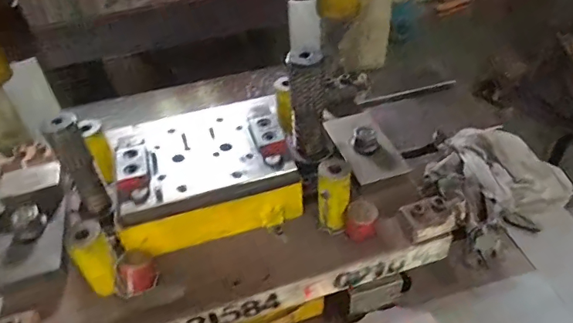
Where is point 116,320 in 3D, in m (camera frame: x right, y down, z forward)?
(-0.205, 0.191, 0.538)

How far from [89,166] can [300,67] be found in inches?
11.24

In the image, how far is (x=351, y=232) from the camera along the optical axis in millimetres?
580

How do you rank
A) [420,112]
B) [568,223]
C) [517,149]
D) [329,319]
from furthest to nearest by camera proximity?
[420,112] > [517,149] > [568,223] > [329,319]

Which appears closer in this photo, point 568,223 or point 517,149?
point 568,223

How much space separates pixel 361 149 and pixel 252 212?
0.20 meters

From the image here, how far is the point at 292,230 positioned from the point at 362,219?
4.00 inches

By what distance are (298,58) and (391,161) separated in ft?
0.75

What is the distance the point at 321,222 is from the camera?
23.60 inches

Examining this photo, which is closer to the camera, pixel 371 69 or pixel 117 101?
pixel 371 69

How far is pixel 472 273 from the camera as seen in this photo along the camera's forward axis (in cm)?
70.0

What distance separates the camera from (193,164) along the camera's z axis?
0.59 metres

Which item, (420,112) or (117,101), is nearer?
(420,112)

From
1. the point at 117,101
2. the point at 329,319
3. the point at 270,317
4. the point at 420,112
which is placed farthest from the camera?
the point at 117,101

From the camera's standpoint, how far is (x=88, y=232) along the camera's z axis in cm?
50.1

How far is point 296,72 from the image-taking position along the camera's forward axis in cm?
55.4

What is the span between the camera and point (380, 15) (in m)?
1.03

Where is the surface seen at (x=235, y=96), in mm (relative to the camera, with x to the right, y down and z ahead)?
(-169, -212, 1467)

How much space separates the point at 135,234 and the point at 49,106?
0.74 m

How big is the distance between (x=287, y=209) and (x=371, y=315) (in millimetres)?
192

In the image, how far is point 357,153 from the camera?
0.69m

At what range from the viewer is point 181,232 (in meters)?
0.58

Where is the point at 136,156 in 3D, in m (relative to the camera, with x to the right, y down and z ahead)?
(-0.196, -0.007, 0.583)
